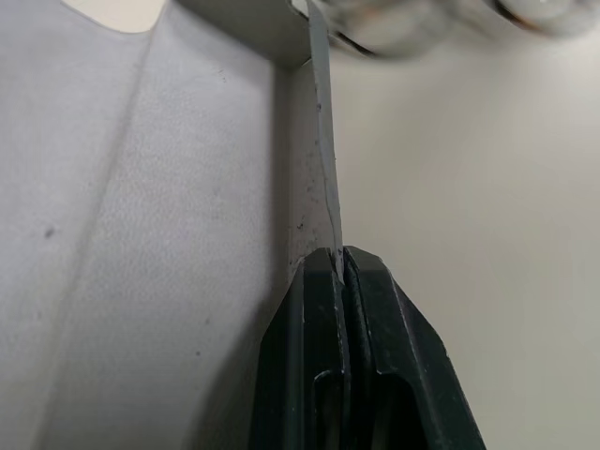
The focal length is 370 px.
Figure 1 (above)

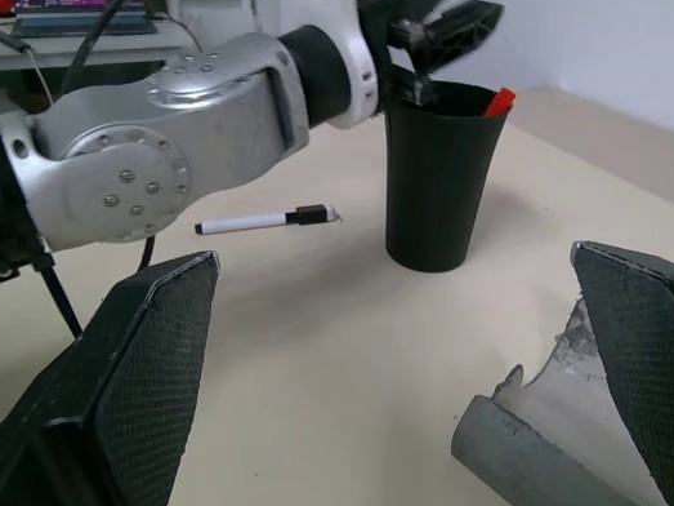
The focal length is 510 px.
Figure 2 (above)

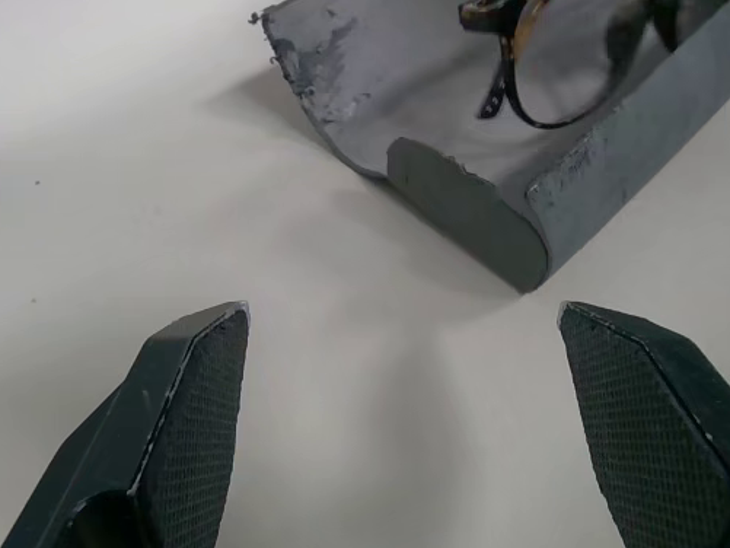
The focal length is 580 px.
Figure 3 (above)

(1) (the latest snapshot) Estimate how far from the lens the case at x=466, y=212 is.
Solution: 15.5 centimetres
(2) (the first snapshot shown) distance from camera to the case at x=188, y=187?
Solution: 10.6 centimetres
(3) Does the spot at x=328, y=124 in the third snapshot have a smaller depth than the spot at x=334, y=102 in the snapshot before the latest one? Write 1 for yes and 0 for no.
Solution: 1
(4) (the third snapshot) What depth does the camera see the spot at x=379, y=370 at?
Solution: 14.7 centimetres
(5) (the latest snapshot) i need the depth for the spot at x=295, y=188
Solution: 18.4 centimetres
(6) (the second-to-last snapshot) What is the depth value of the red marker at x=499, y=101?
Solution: 30.0 centimetres
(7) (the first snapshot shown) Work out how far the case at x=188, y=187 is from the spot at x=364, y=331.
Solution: 6.8 centimetres
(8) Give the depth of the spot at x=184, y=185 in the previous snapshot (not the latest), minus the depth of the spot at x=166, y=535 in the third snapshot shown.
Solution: 15.2 centimetres
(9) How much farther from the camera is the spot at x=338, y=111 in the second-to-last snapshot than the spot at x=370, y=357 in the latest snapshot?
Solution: 9.8 centimetres
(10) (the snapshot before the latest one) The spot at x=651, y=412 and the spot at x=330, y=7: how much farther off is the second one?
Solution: 14.5 centimetres
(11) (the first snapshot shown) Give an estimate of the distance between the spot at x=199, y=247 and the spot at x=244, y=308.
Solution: 2.0 centimetres
